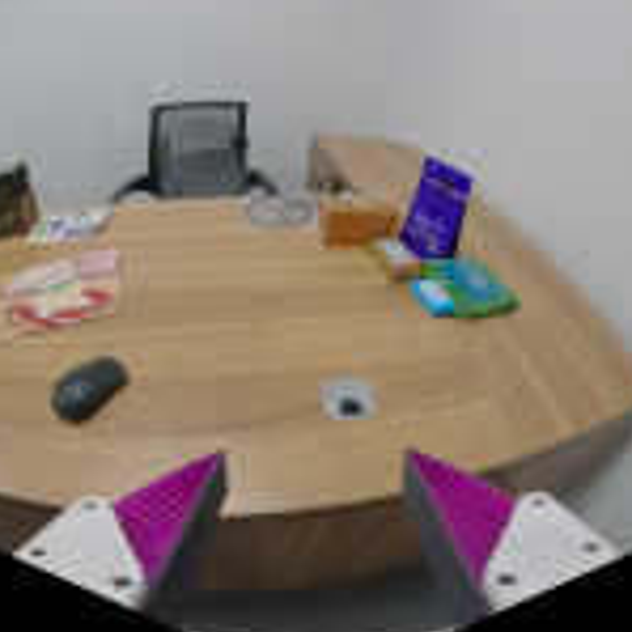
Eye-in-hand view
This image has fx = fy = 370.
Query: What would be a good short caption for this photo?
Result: Gripper facing a wooden office desk
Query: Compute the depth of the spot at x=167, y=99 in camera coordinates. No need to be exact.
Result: 1548 mm.
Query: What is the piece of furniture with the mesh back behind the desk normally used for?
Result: It is normally used for sitting on while working at the desk.
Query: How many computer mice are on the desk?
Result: There is one computer mouse on the desk.
